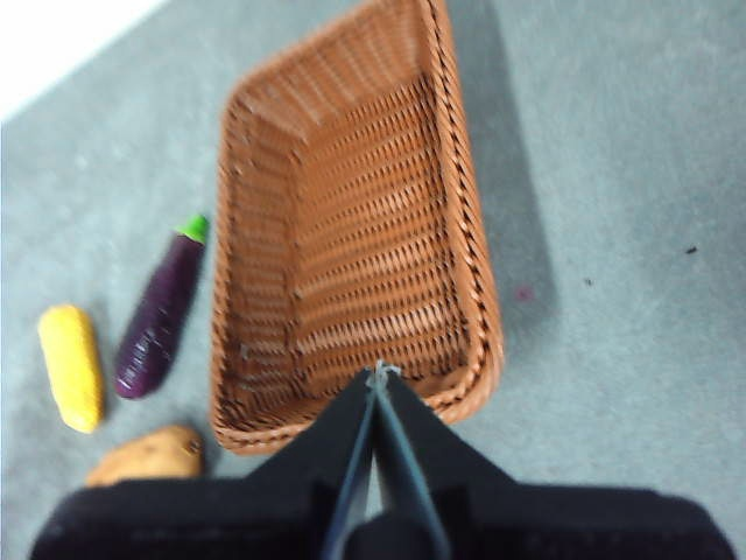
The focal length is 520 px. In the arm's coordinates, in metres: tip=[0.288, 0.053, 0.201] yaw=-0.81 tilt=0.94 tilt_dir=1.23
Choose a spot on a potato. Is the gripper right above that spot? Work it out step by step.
Potato: at (167, 454)
Spot straight below the gripper: (562, 455)
Offset right in the image ~ -0.270 m
Offset up in the image ~ 0.010 m
Image right, in the arm's axes = (cos(yaw), sin(yaw)) = (cos(-0.81), sin(-0.81)) = (0.689, -0.724)
Image up, in the arm's axes = (-sin(yaw), cos(yaw)) = (0.724, 0.689)
Move = offset right * image right + offset up * image up = -0.270 * (0.689, -0.724) + 0.010 * (0.724, 0.689) = (-0.179, 0.202) m
New position = tip + move = (0.288, 0.053) + (-0.179, 0.202) = (0.109, 0.255) m
Length of the move = sqrt((-0.179)**2 + 0.202**2) = 0.270 m
Lined up (within 0.02 m)? 0.270 >= 0.02, so no
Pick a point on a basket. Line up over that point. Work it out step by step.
Basket: at (353, 261)
Spot straight below the gripper: (562, 455)
Offset right in the image ~ -0.120 m
Offset up in the image ~ 0.132 m
Image right, in the arm's axes = (cos(yaw), sin(yaw)) = (cos(-0.81), sin(-0.81)) = (0.689, -0.724)
Image up, in the arm's axes = (-sin(yaw), cos(yaw)) = (0.724, 0.689)
Move = offset right * image right + offset up * image up = -0.120 * (0.689, -0.724) + 0.132 * (0.724, 0.689) = (0.013, 0.178) m
New position = tip + move = (0.288, 0.053) + (0.013, 0.178) = (0.301, 0.231) m
Length of the move = sqrt(0.013**2 + 0.178**2) = 0.178 m
Lined up already (within 0.02 m)? 0.178 >= 0.02, so no
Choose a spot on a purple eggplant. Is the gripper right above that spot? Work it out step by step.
Purple eggplant: at (148, 347)
Spot straight below the gripper: (562, 455)
Offset right in the image ~ -0.319 m
Offset up in the image ~ 0.098 m
Image right, in the arm's axes = (cos(yaw), sin(yaw)) = (cos(-0.81), sin(-0.81)) = (0.689, -0.724)
Image up, in the arm's axes = (-sin(yaw), cos(yaw)) = (0.724, 0.689)
Move = offset right * image right + offset up * image up = -0.319 * (0.689, -0.724) + 0.098 * (0.724, 0.689) = (-0.149, 0.298) m
New position = tip + move = (0.288, 0.053) + (-0.149, 0.298) = (0.139, 0.351) m
Length of the move = sqrt((-0.149)**2 + 0.298**2) = 0.333 m
Lined up (within 0.02 m)? 0.333 >= 0.02, so no
